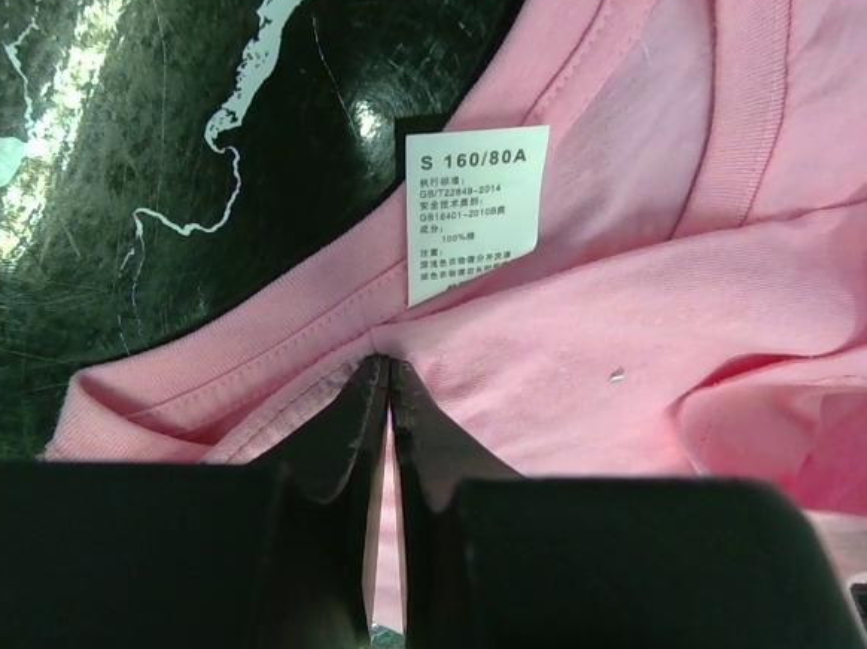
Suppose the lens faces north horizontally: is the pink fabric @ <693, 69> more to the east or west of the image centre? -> East
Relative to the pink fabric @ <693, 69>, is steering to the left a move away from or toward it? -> Away from
